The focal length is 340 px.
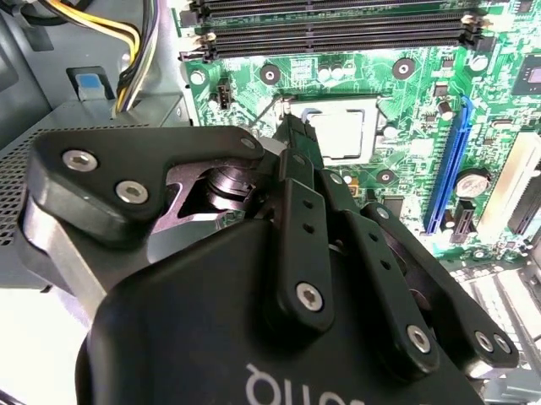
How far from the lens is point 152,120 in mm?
193

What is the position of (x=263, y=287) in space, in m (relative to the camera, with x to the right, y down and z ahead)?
(-0.001, 0.019, 0.075)

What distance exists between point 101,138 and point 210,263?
44 millimetres

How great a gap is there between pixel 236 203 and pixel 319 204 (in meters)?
0.035

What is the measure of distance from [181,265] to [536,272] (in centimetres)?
29.9

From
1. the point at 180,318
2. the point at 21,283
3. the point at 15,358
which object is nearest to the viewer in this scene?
the point at 180,318

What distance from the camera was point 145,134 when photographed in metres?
0.096

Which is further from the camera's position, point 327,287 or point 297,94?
point 297,94

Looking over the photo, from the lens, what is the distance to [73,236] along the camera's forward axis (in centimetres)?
7.1

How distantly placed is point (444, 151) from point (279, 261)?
187mm

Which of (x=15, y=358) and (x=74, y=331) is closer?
(x=74, y=331)

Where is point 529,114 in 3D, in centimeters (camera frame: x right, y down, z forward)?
(15.4, -5.1, 19.5)

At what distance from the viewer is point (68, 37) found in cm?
20.2

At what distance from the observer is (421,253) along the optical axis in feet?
0.385

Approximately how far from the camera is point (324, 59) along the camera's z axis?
0.187 meters

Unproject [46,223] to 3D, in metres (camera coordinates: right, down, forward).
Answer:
(-0.049, 0.005, 0.073)

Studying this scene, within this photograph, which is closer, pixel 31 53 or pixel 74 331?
pixel 74 331

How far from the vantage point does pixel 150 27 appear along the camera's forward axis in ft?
0.572

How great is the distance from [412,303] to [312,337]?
3.2 cm

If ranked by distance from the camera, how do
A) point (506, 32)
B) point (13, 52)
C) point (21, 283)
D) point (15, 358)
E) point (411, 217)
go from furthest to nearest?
point (411, 217) > point (13, 52) > point (506, 32) > point (15, 358) > point (21, 283)

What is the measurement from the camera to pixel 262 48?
0.598 ft

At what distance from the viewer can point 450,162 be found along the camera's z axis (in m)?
0.209

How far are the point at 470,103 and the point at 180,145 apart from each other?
0.163 m
